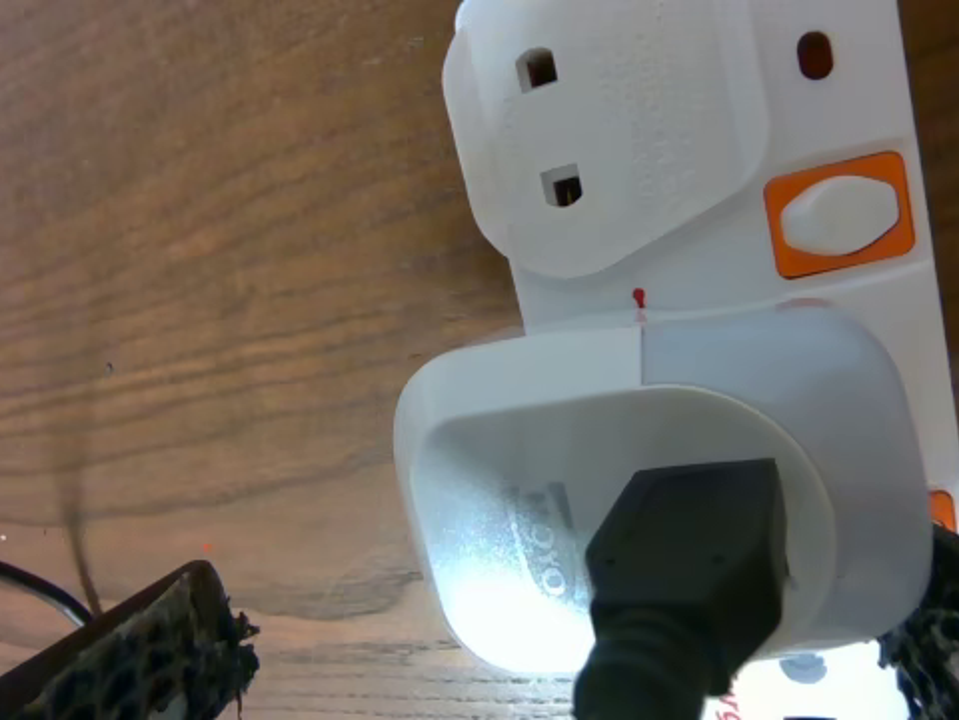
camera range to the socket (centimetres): 9.4
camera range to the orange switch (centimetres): 9.6
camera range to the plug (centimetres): 7.5
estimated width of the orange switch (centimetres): 2.1
